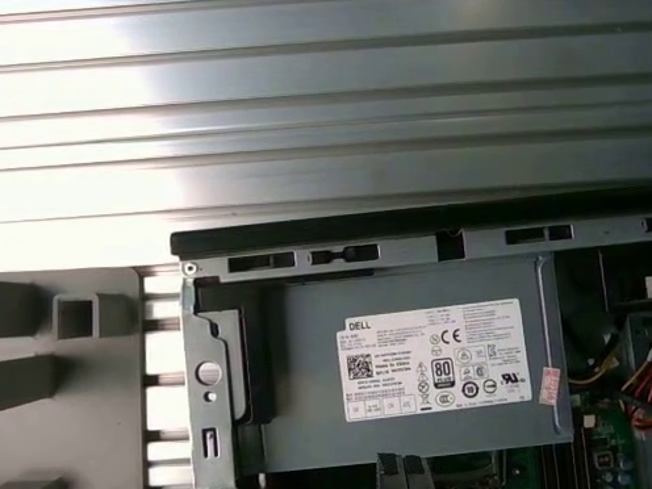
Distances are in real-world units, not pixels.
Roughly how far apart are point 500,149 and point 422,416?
23.4cm

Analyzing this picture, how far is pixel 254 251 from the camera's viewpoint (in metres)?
0.21

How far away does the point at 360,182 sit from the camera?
37.9 cm

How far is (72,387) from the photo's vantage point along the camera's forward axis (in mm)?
372

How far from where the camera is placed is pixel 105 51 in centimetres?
40.3

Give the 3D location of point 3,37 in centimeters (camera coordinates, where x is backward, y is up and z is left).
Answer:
(-41.0, 15.5, 24.2)

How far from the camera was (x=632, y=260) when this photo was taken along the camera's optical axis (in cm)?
21.1

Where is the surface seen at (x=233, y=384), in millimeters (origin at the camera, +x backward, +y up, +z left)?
(-201, -54, 36)

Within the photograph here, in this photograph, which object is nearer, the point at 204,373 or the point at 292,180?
the point at 204,373

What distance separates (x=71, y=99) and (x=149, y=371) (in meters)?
0.21

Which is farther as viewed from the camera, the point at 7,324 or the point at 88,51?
the point at 88,51

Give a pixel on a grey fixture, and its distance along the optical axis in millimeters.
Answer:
[53, 387], 372 millimeters

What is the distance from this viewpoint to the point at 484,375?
8.20 inches

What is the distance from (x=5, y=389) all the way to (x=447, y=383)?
27.5 centimetres

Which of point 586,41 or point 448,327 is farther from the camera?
point 586,41

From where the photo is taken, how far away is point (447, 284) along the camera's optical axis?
0.699ft

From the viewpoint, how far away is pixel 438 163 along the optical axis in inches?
14.83

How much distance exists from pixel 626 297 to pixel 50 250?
37.4cm
